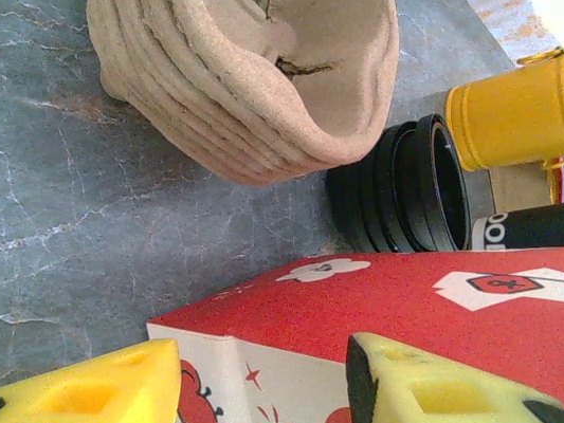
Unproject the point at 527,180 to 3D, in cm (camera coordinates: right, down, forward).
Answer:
(27.2, -3.5, 47.5)

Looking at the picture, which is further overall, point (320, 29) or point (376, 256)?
point (376, 256)

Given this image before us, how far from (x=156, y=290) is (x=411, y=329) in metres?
0.109

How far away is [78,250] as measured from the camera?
0.520 ft

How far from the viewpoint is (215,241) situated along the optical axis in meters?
0.207

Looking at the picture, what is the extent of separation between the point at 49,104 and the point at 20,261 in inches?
2.39

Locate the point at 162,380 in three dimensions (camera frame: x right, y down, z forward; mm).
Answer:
(-23, 33, 81)

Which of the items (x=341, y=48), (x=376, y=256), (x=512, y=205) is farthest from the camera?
(x=512, y=205)

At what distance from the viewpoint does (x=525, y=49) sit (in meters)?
0.647

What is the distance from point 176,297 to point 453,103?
356 millimetres

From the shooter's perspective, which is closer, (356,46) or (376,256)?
(356,46)

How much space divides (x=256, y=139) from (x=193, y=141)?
0.081 feet

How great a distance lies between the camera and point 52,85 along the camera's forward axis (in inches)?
6.14

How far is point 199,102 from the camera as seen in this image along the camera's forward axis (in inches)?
4.79

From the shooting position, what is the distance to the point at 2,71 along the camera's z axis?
0.144m

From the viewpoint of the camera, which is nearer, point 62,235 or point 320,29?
point 62,235

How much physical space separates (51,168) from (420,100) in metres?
0.332

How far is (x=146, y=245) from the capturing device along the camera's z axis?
17.9cm

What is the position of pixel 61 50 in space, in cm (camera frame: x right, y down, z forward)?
(-8.8, -6.5, 16.0)

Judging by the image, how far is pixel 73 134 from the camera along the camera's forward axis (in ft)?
0.526

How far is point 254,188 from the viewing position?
229mm

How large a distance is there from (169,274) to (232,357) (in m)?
0.060

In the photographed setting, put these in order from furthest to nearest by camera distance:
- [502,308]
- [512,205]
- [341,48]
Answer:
[512,205], [341,48], [502,308]
